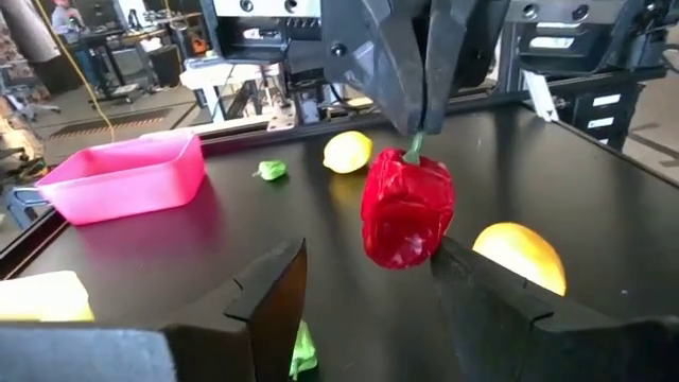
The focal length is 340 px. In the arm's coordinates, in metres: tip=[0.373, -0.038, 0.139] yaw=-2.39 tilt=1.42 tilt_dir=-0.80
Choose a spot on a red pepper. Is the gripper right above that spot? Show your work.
Red pepper: at (408, 208)
Where the gripper would land: (373, 254)
Gap right in the picture ~ 0.012 m
Gap up in the picture ~ -0.006 m (measured parallel to the ground, though from here the point appears above the landing spot)
Picture right, in the arm's axes = (cos(yaw), sin(yaw)) = (cos(-2.39), sin(-2.39)) = (-0.731, -0.683)
Picture up, in the arm's axes = (-sin(yaw), cos(yaw)) = (0.683, -0.731)
Move = gap right * picture right + gap up * picture up = 0.012 * (-0.731, -0.683) + (-0.006) * (0.683, -0.731) = (-0.013, -0.004) m
Goal = tip + move = (0.373, -0.038) + (-0.013, -0.004) = (0.360, -0.042) m
Distance to move = sqrt((-0.013)**2 + (-0.004)**2) = 0.014 m
Lined up (within 0.02 m)? 0.014 < 0.02, so yes
